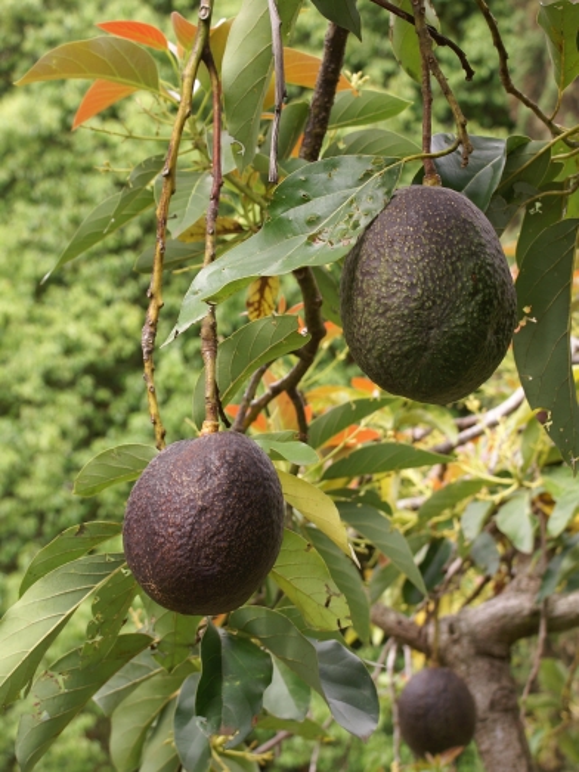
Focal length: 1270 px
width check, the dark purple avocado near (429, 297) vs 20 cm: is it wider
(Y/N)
N

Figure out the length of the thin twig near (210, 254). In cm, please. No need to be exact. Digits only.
20

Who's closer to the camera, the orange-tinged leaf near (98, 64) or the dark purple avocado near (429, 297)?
dark purple avocado

